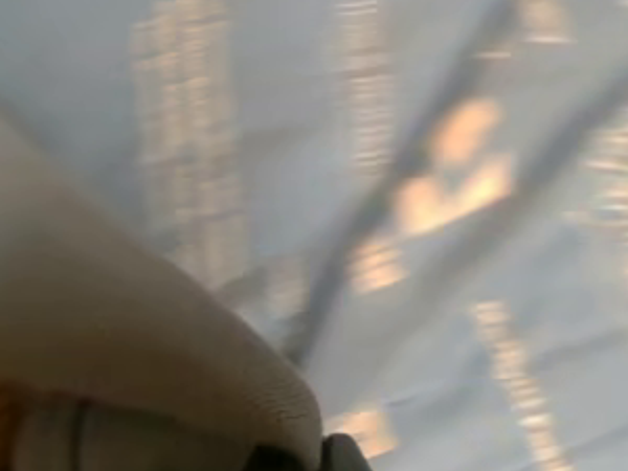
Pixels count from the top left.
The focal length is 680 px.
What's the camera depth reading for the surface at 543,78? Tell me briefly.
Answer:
Approximately 24.4 centimetres.
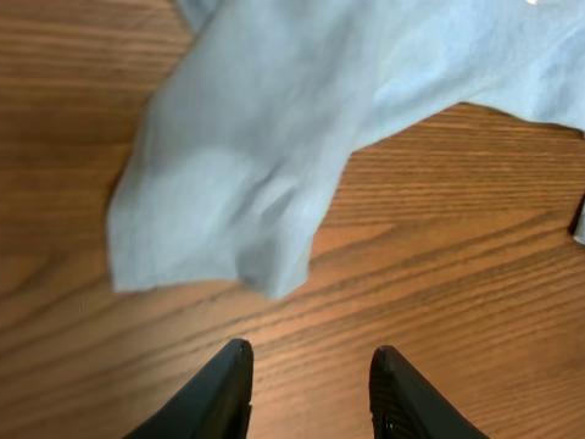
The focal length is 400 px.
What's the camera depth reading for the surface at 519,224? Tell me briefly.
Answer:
Approximately 22.6 centimetres.
